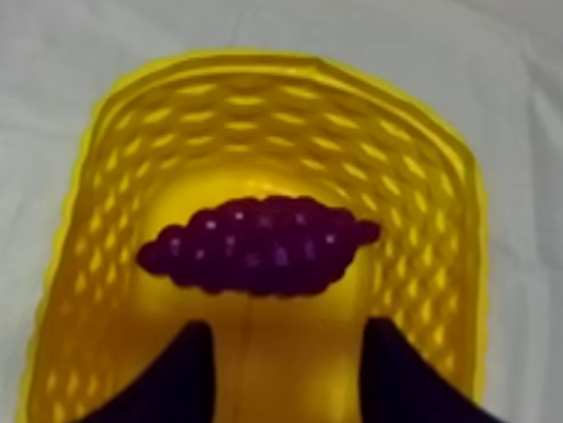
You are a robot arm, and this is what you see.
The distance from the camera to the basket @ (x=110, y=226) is 259 mm.
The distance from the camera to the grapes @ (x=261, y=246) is 272 mm.
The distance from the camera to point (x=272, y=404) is 298 mm.
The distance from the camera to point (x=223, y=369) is 300 mm.
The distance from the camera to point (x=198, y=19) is 376 mm.
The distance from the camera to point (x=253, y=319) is 313 mm.
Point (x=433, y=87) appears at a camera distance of 393 mm.
